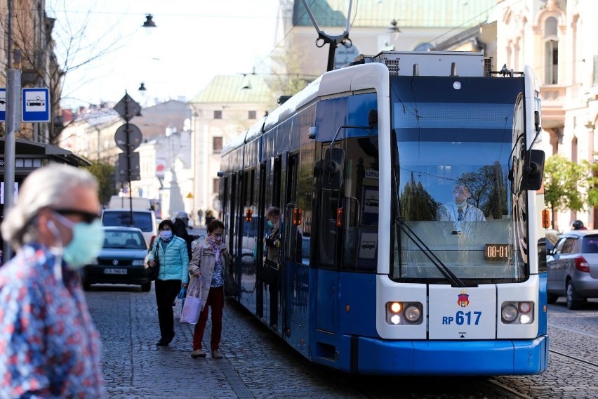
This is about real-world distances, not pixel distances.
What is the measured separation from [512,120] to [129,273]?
17.0 meters

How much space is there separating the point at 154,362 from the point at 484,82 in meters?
5.08

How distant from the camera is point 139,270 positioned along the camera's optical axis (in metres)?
26.0

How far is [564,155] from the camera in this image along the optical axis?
4062 centimetres

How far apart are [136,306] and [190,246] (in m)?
1.83

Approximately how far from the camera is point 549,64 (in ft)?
151

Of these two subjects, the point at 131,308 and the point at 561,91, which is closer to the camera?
the point at 131,308

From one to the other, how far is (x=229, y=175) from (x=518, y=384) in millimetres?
11351

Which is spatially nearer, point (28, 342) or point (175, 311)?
point (28, 342)

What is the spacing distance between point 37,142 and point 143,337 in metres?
3.46

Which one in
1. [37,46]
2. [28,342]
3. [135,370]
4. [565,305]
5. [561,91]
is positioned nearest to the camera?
[28,342]

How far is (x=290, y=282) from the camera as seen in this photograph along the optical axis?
12219 mm

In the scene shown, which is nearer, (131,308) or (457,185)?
(457,185)

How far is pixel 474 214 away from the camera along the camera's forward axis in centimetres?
988

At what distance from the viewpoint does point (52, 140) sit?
33.0 metres

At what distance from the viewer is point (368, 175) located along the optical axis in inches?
396

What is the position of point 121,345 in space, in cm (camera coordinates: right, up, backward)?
(-223, -183, -1448)

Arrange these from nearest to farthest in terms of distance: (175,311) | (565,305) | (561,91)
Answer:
(175,311)
(565,305)
(561,91)

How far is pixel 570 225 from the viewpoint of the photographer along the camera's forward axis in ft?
142

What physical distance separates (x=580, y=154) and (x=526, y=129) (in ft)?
110

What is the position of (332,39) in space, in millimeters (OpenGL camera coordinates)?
(742, 3555, -25750)

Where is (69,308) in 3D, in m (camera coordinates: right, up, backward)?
(-0.75, -0.36, -3.81)

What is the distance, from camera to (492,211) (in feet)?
32.6
